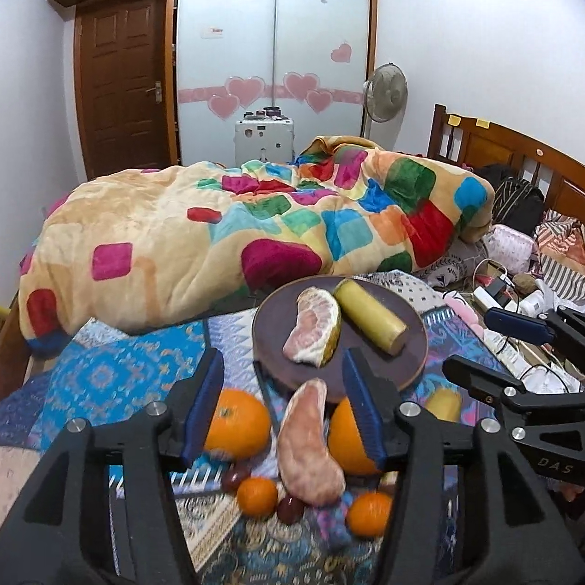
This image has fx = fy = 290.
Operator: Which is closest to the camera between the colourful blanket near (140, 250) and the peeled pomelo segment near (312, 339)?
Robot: Pretty sure it's the peeled pomelo segment.
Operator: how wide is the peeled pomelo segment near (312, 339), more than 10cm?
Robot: no
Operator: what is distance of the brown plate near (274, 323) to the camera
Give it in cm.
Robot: The depth is 32.3cm.
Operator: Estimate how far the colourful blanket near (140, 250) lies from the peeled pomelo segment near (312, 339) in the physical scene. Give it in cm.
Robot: They're about 39.9cm apart.
